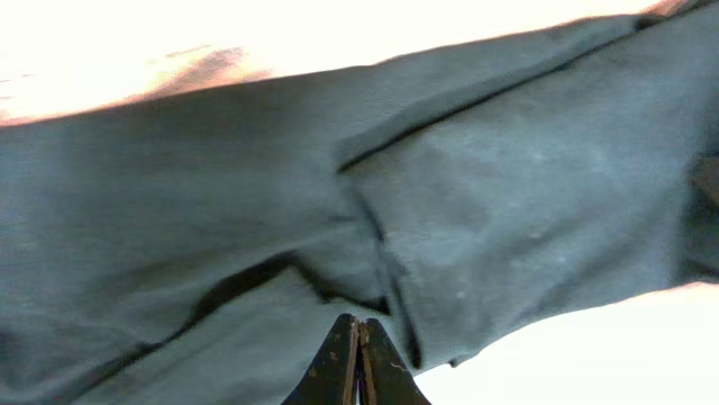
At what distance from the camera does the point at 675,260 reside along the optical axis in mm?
251

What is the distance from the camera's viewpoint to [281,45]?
6.00 inches

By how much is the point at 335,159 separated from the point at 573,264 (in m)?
0.164

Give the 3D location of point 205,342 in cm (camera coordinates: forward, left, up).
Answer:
(17.8, 7.7, -6.8)

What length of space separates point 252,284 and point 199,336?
0.117 feet

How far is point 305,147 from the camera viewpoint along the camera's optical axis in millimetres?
166

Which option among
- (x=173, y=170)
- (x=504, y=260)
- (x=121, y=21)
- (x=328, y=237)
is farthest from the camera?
(x=504, y=260)

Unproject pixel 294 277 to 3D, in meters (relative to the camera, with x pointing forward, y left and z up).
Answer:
(0.183, 0.033, -0.037)

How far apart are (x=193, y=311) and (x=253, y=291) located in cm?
2.9

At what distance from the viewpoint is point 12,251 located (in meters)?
0.148

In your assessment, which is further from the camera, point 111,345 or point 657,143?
point 657,143

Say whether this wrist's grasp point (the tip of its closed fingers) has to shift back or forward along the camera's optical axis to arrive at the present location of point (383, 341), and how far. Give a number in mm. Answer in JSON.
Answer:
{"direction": "back", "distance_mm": 19}

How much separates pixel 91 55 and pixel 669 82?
28.2 cm

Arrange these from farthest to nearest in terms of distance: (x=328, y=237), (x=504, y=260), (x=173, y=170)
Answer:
(x=504, y=260)
(x=328, y=237)
(x=173, y=170)

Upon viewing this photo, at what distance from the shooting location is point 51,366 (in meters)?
0.164

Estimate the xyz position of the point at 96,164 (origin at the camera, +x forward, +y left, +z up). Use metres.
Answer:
(0.149, 0.109, 0.016)

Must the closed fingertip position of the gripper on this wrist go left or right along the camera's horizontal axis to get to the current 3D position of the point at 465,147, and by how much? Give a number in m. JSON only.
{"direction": "right", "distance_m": 0.052}

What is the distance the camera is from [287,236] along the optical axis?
0.176 metres

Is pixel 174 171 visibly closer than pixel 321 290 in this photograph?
Yes

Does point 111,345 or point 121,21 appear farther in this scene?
point 111,345

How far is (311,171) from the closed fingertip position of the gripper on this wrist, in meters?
0.092

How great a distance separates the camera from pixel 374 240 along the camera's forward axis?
185 mm

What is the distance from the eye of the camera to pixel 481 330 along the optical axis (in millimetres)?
216

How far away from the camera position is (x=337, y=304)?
19.1 centimetres

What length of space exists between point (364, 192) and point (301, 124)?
0.043 metres

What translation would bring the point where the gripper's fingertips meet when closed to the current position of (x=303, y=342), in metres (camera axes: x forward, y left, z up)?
(0.093, 0.029, -0.038)

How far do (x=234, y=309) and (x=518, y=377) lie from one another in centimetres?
20.1
